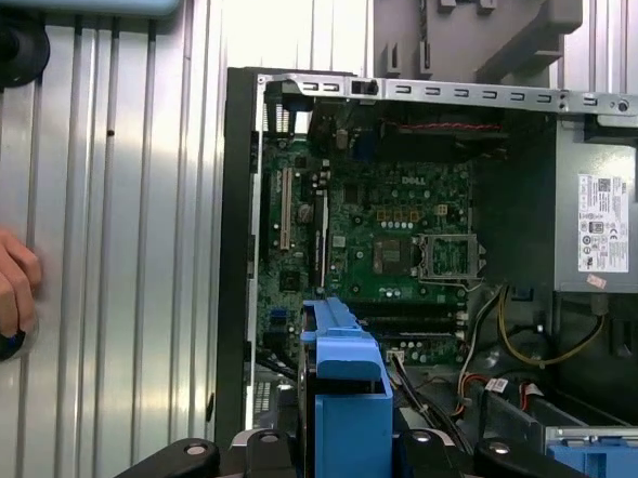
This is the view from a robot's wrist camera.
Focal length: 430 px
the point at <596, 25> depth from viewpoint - 52cm
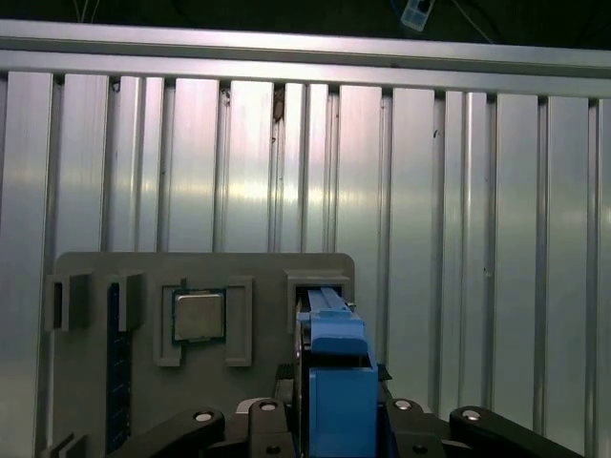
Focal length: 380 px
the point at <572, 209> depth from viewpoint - 28cm
